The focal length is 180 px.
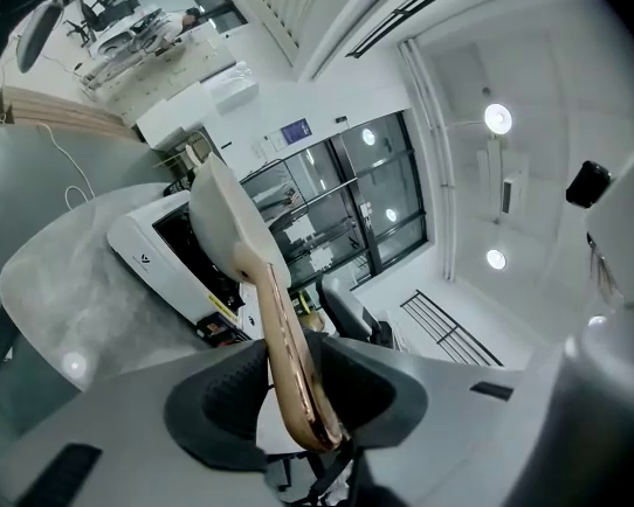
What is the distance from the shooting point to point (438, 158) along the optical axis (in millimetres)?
3319

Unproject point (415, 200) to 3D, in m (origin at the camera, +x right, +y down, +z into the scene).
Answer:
(2.506, -1.326, 4.163)

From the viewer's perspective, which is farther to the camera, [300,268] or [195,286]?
[300,268]

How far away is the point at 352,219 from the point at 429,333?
3431 millimetres

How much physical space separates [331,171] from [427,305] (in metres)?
4.270

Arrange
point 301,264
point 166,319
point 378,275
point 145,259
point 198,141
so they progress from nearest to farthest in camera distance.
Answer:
point 145,259 → point 166,319 → point 198,141 → point 301,264 → point 378,275

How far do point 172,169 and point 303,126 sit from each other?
2061 mm

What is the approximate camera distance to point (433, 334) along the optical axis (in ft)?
12.647

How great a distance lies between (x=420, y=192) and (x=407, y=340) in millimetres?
3687

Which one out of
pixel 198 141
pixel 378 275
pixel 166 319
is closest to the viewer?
pixel 166 319

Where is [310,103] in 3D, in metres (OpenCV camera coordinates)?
(-0.033, -2.383, 2.321)

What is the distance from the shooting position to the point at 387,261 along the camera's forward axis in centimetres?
459.7

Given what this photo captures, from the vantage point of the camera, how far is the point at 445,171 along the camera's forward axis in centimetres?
334.5

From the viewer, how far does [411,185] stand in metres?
3.929

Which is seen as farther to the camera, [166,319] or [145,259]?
[166,319]

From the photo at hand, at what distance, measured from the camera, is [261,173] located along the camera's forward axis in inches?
100.86

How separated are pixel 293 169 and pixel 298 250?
155.2cm

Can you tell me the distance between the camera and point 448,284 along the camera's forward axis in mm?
4753

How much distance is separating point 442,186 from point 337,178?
2.582m

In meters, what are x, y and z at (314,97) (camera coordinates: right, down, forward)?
(0.028, -2.490, 2.298)

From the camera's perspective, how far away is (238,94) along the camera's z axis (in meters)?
1.712

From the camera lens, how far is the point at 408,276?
4.592 metres
